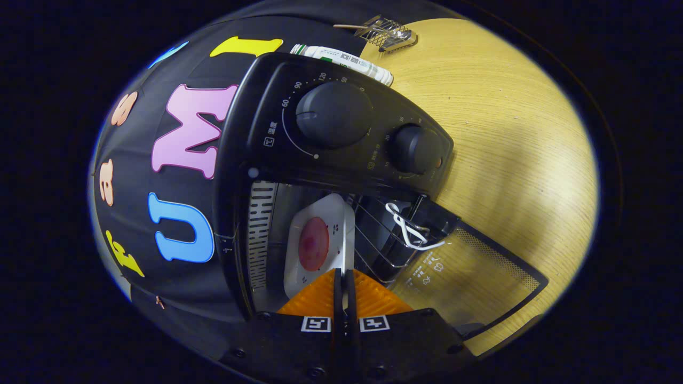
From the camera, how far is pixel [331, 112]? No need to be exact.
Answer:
7cm.
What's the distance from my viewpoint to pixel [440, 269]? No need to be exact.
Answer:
16cm.
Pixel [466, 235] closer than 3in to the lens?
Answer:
No.
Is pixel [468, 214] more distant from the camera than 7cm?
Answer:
Yes.
